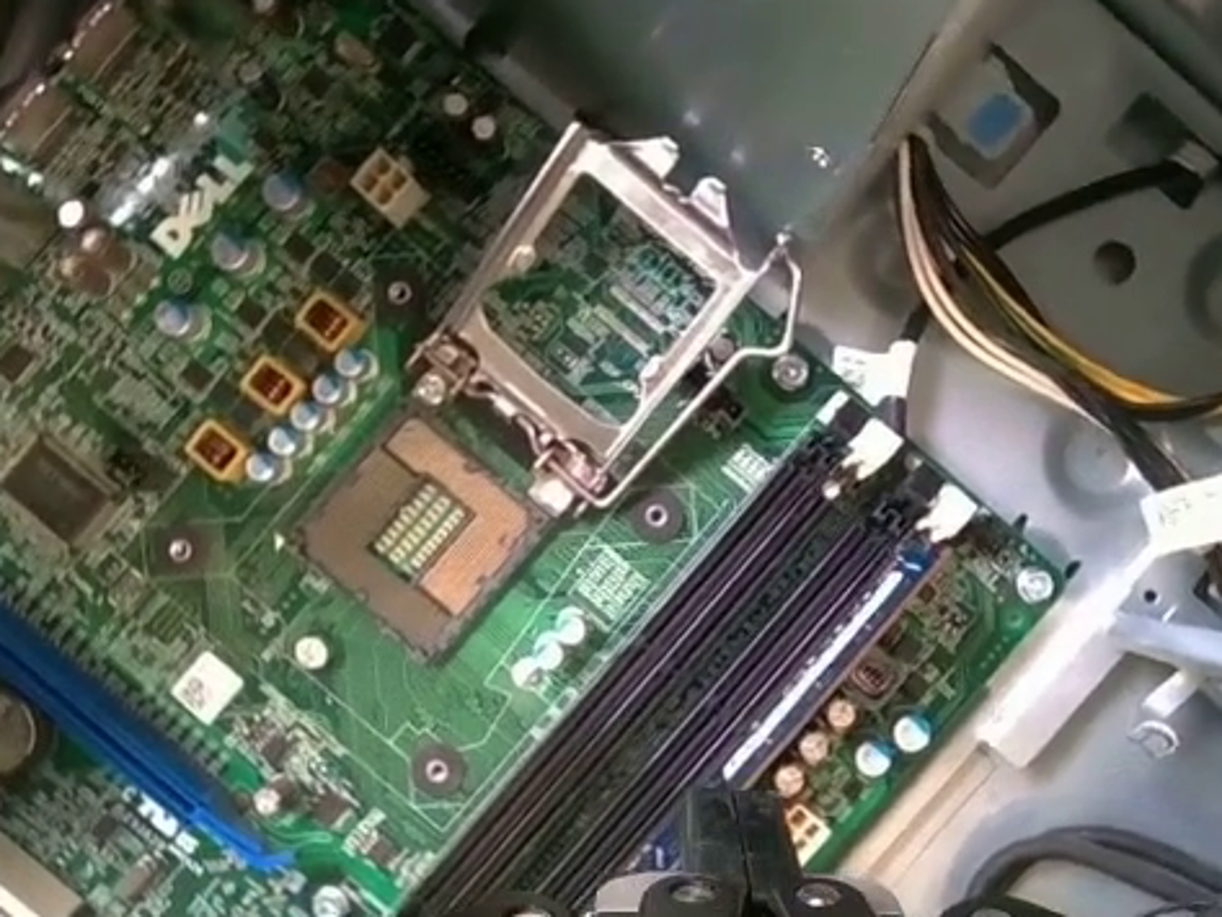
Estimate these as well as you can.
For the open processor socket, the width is 40 millimetres.
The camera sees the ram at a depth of 216 millimetres.
